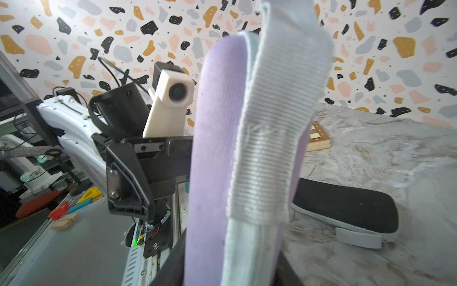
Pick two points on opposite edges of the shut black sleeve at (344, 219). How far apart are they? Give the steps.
True size ≈ 9.8 cm
Endpoints: (341, 242), (350, 187)
Size in pixels = √((350 − 341)² + (242 − 187)²) = 56 px
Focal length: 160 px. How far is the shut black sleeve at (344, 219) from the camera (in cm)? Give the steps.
Distance from the camera = focal length × true size ÷ size in pixels = 160 × 9.8 ÷ 56 = 28.0 cm
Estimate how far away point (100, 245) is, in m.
0.464
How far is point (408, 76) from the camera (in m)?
0.451
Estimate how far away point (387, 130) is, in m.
0.459
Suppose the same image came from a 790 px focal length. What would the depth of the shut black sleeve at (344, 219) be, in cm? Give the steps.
Distance from the camera = focal length × true size ÷ size in pixels = 790 × 9.8 ÷ 56 = 138.3 cm
